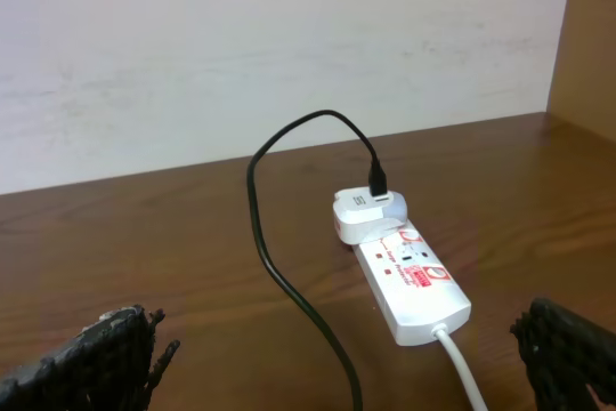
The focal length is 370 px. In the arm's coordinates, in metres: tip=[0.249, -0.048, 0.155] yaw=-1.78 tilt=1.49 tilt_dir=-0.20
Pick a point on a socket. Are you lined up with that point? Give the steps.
Socket: pixel (412, 280)
Going straight down, the gripper lands: below the picture
Error right in the picture ~ 0.056 m
Error up in the picture ~ 0.172 m
Picture right, in the arm's axes = (cos(yaw), sin(yaw)) = (cos(-1.78), sin(-1.78)) = (-0.208, -0.978)
Picture up, in the arm's axes = (-sin(yaw), cos(yaw)) = (0.978, -0.208)
Move = error right * picture right + error up * picture up = 0.056 * (-0.208, -0.978) + 0.172 * (0.978, -0.208) = (0.157, -0.091) m
New position = tip + move = (0.249, -0.048) + (0.157, -0.091) = (0.406, -0.139) m
Distance to move = sqrt(0.157**2 + (-0.091)**2) = 0.181 m
Lined up (within 0.02 m)? 0.181 >= 0.02, so no
